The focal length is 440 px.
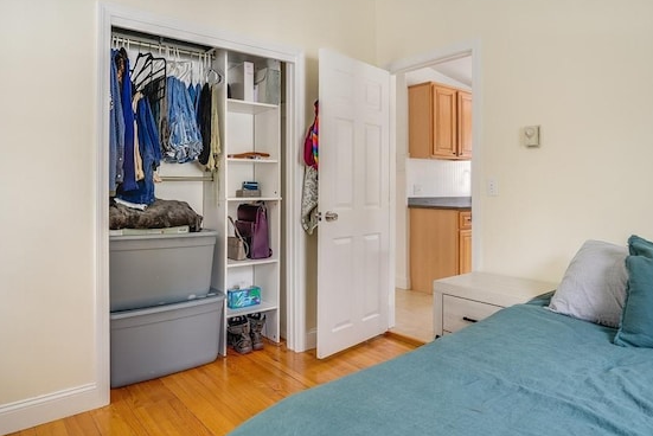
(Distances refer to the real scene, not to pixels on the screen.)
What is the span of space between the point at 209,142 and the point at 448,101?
2986 mm

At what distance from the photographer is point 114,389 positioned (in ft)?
8.30

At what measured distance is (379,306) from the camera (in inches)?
130

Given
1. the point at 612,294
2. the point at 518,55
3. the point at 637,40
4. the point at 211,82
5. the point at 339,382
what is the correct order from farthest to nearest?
the point at 211,82, the point at 518,55, the point at 637,40, the point at 612,294, the point at 339,382

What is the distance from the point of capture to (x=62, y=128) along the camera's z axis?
7.21ft

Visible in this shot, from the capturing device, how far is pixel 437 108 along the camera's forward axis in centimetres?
477

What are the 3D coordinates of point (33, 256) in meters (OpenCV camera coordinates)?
(-1.42, 0.19, 2.15)

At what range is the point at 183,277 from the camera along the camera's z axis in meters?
2.80

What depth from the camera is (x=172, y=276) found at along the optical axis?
2756 millimetres

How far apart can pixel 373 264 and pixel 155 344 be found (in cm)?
154

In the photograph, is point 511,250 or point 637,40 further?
point 511,250

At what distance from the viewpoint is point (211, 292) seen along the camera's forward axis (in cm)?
307

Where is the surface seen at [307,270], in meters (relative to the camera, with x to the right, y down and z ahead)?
(-0.14, 0.39, 3.24)

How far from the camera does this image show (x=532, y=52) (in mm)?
2479

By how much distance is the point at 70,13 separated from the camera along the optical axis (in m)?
2.20

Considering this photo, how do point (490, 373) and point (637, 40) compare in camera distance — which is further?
point (637, 40)

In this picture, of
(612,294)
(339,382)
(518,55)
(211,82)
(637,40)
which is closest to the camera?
(339,382)

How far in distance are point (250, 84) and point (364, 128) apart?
85 centimetres

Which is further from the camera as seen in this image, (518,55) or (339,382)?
(518,55)

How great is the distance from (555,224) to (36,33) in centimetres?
281

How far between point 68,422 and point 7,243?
0.92m

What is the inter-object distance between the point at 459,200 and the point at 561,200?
314cm

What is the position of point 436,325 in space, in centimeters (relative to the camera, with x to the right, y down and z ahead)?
(63, 61, 251)
